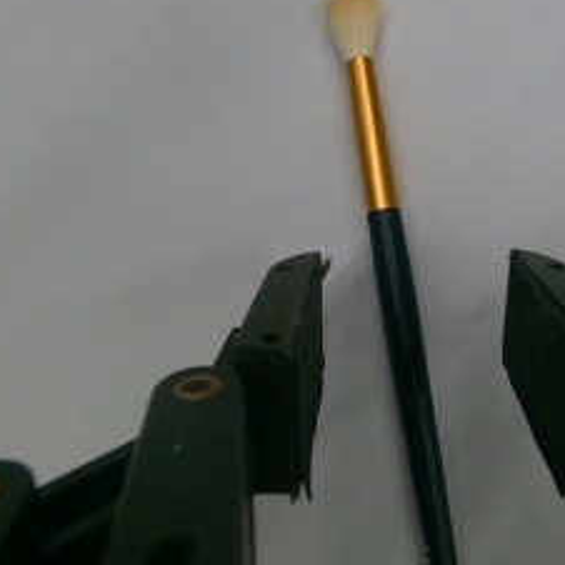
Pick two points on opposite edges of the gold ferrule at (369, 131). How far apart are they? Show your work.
True span ≈ 3.5 cm
Endpoints: (357, 58), (382, 208)
Span in pixels = sqrt((382 - 357)^2 + (208 - 58)^2) = 152 px
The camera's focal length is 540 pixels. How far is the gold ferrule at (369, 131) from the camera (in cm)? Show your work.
Distance from the camera = focal length * true span / span in pixels = 540 * 3.5 / 152 = 12.4 cm
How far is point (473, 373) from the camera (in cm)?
12.2
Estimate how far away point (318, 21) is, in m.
0.13
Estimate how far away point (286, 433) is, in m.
0.07
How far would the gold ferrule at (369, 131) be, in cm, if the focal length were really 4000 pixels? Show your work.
Distance from the camera = focal length * true span / span in pixels = 4000 * 3.5 / 152 = 92.1 cm
